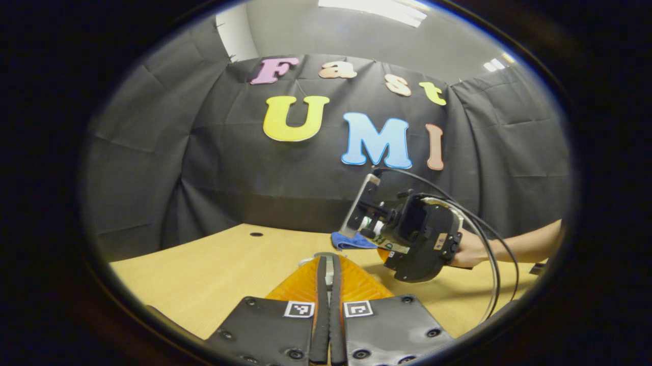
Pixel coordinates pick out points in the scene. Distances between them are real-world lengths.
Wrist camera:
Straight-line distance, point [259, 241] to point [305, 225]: 0.261 m.
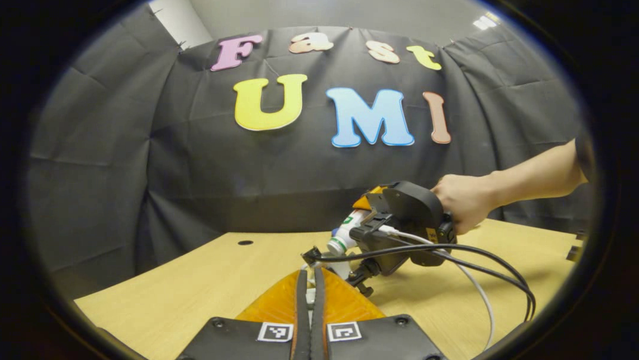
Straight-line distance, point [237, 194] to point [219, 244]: 0.241 m.
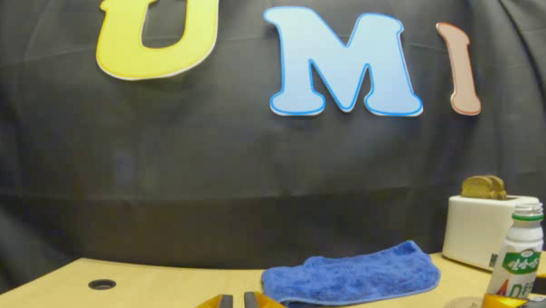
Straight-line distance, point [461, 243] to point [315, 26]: 0.651 m.
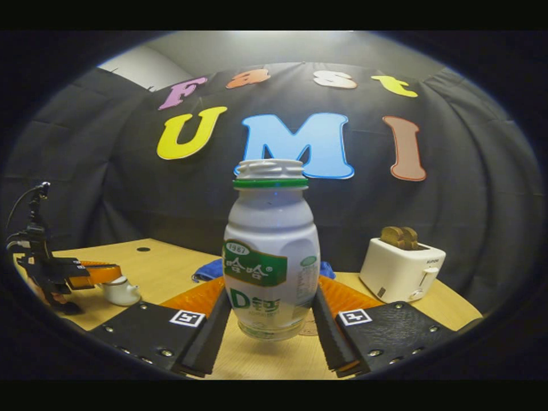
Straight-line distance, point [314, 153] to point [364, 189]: 0.198 m.
